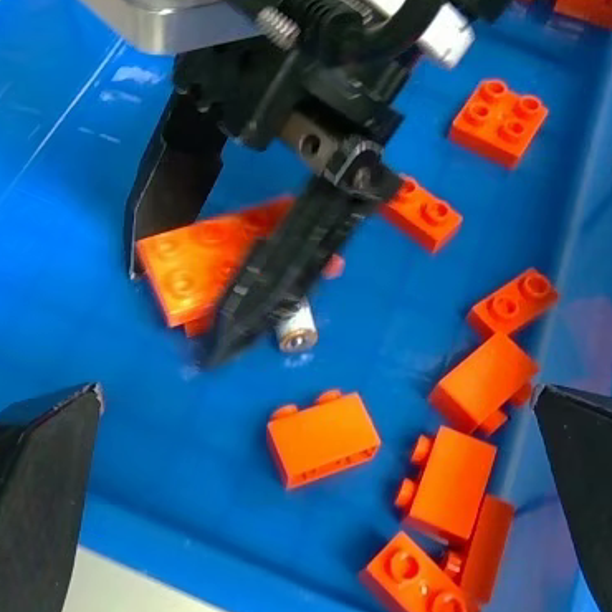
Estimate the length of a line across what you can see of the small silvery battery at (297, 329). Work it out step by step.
Actual span ≈ 1.2 cm
Edges: (277, 335), (315, 324)
Apparent span = √((315 - 277)² + (335 - 324)²) = 40 px
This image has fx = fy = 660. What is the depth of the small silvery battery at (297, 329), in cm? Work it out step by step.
Depth = focal length × actual span / apparent span = 660 × 1.2 / 40 = 19.8 cm
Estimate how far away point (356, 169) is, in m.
0.163
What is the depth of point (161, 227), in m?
0.214
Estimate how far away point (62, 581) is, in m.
0.086
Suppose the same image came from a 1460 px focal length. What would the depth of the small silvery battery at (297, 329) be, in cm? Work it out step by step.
Depth = focal length × actual span / apparent span = 1460 × 1.2 / 40 = 43.8 cm
